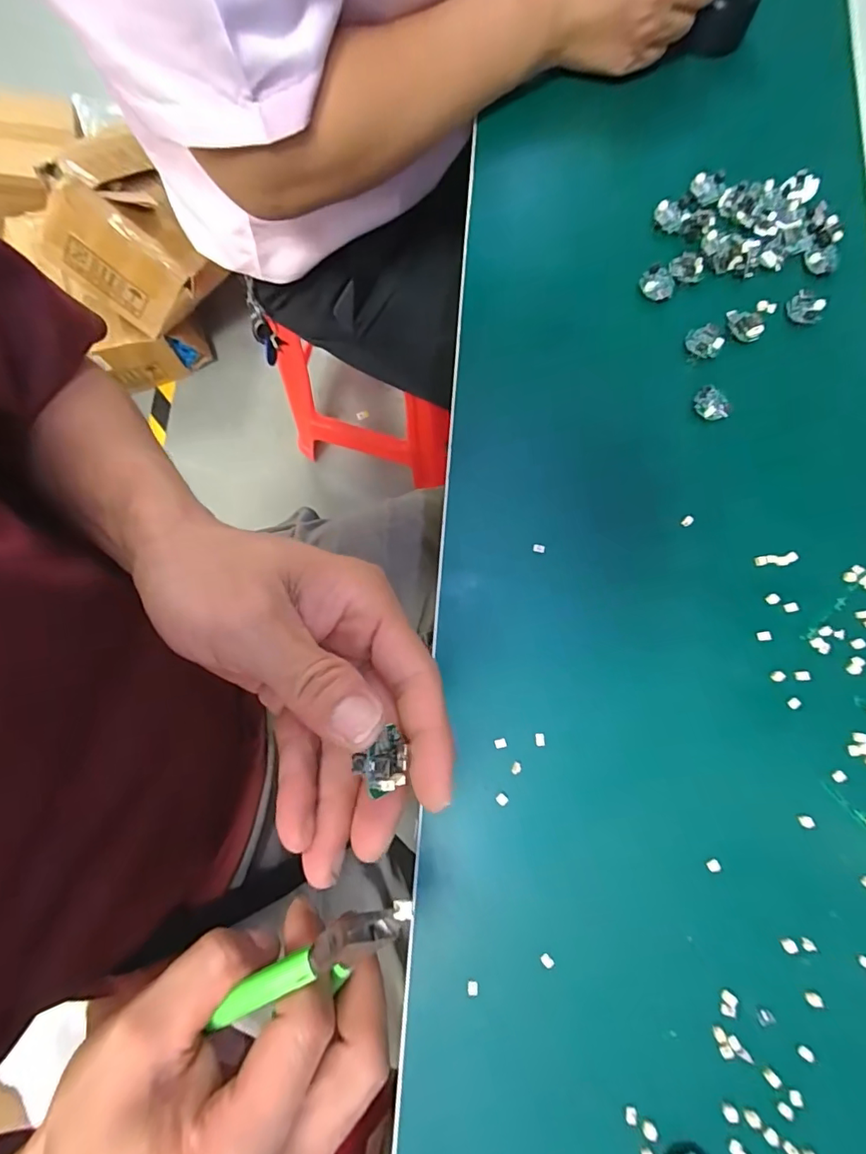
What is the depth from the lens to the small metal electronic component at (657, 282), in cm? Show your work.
Edge pixels: (638, 286), (676, 286)
True size parallel to the image plane ≈ 2.7 cm
Size in the image = 676 - 638 = 38 px
Focal length ≈ 500 px
Distance from the camera = focal length * true size / size in the image = 500 * 2.7 / 38 = 35.5 cm
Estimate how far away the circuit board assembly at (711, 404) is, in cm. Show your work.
Edge pixels: (692, 404), (730, 404)
True size parallel to the image plane ≈ 2.6 cm
Size in the image = 730 - 692 = 38 px
Distance from the camera = focal length * true size / size in the image = 500 * 2.6 / 38 = 34.2 cm
